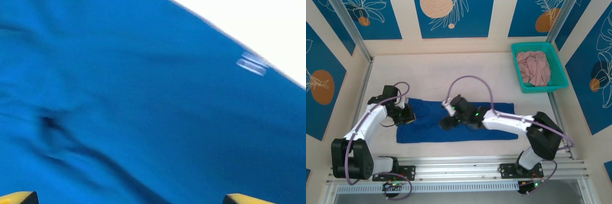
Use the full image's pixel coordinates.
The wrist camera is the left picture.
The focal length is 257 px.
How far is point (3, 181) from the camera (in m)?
0.214
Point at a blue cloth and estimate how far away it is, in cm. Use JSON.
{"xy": [127, 121], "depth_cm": 20.4}
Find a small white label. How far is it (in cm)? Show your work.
Location: (252, 62)
Edges: (241, 57), (266, 70)
Apparent size = √((266 − 241)² + (70 − 57)²) = 28 px
True size ≈ 2.1 cm
Depth = focal length × true size / apparent size = 257 × 2.1 / 28 = 19.3 cm
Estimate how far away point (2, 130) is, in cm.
22.3
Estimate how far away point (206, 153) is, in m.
0.188
